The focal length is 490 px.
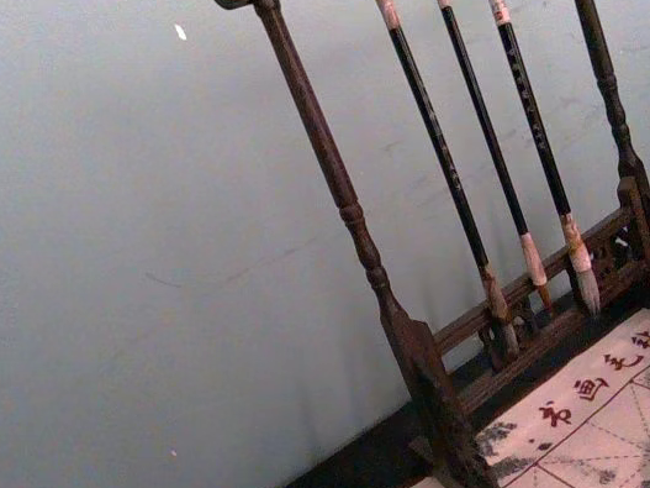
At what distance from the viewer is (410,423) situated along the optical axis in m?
0.33

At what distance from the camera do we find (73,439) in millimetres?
359

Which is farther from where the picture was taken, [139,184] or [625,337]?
[139,184]

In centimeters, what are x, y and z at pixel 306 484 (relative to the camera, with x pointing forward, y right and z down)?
(31.3, -1.2, 15.5)

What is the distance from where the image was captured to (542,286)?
295 millimetres

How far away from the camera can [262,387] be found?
0.40 meters

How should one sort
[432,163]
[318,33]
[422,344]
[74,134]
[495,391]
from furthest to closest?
[432,163], [318,33], [74,134], [495,391], [422,344]

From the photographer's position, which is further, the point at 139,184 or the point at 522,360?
the point at 139,184

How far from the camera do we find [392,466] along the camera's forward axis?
0.973 feet

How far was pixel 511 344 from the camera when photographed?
0.28 m

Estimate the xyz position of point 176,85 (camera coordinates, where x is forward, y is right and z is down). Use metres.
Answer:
(0.344, -0.105, -0.112)

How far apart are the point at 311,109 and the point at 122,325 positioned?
9.18 inches

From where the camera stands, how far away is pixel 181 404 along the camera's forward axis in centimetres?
37.8

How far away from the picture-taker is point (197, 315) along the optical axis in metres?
0.37

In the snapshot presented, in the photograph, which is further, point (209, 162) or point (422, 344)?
point (209, 162)

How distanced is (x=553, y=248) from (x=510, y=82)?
0.539 feet

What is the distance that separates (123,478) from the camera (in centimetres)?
37.3

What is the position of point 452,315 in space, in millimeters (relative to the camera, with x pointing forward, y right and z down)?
(439, 115, 65)

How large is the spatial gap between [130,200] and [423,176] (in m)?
0.23

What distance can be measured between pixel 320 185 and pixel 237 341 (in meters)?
0.14

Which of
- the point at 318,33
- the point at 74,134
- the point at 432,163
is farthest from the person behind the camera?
the point at 432,163

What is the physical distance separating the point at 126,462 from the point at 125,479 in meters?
0.01

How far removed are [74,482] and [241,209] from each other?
237 mm
